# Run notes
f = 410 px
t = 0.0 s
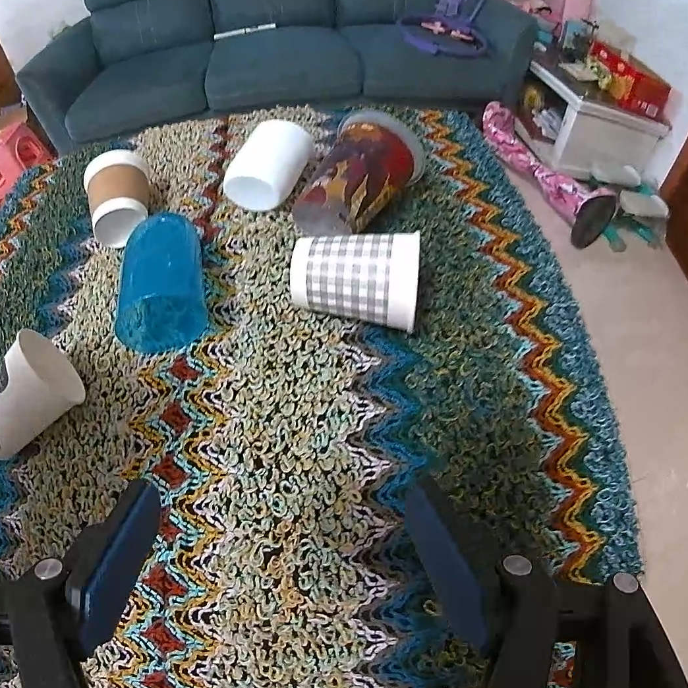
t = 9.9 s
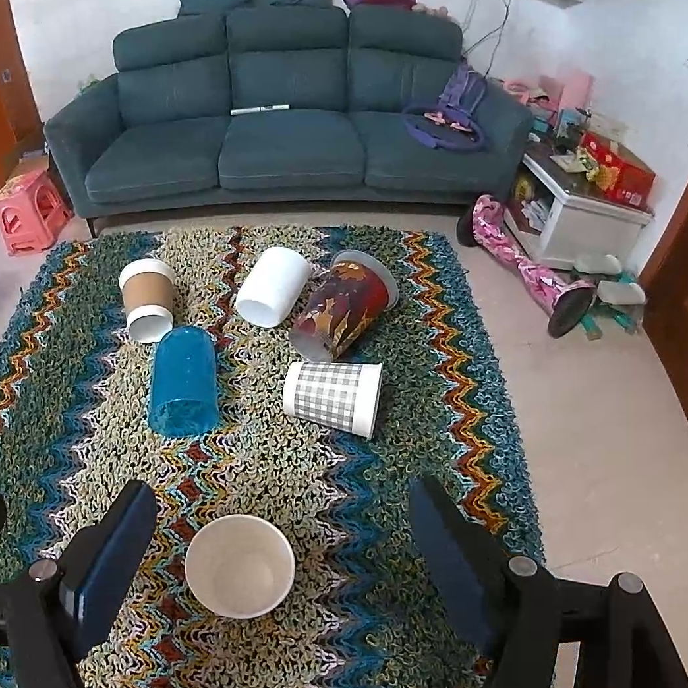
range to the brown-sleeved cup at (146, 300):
42.0 cm
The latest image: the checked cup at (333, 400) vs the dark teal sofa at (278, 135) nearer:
the checked cup
